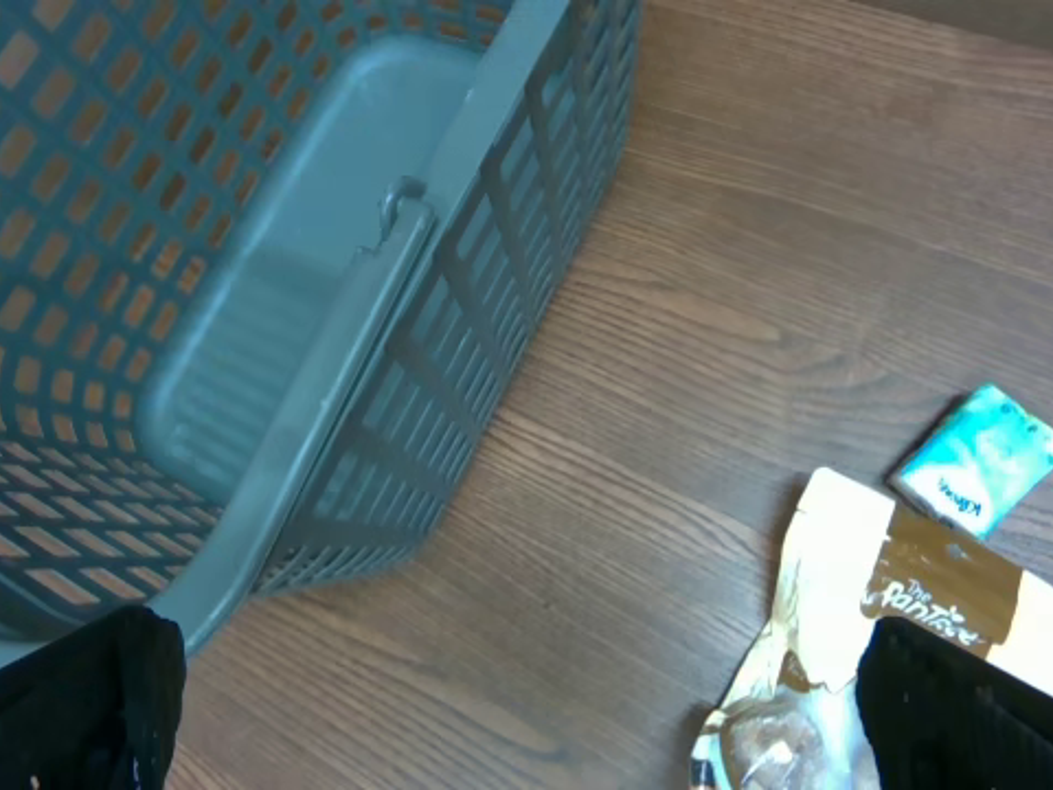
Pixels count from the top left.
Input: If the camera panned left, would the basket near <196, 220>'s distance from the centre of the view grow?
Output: No
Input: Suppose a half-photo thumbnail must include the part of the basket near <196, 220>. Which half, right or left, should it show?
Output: Left
